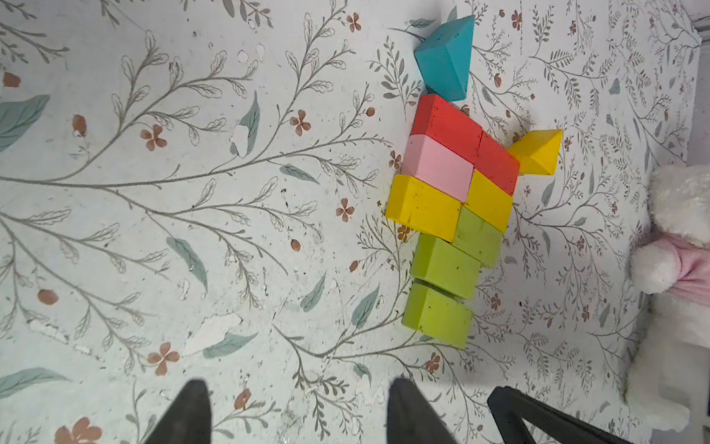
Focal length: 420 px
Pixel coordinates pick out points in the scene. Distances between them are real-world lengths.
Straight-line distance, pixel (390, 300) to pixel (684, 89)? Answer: 64.7 centimetres
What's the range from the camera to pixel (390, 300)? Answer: 31.3 centimetres
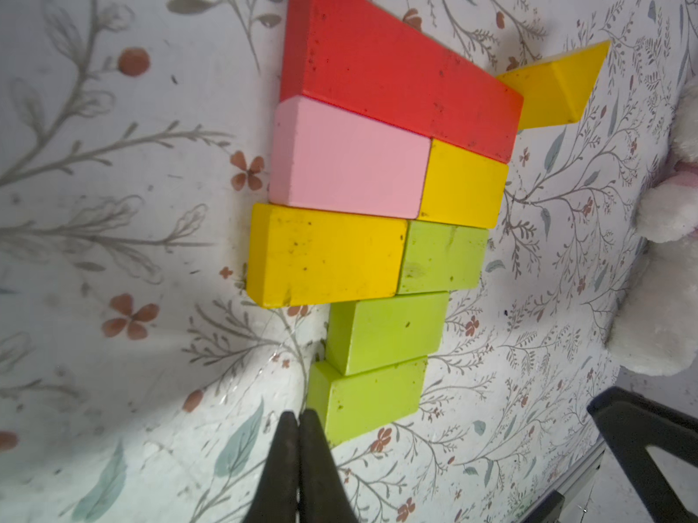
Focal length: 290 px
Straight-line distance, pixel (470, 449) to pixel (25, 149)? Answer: 30.2 centimetres
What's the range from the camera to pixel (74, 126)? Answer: 6.1 centimetres
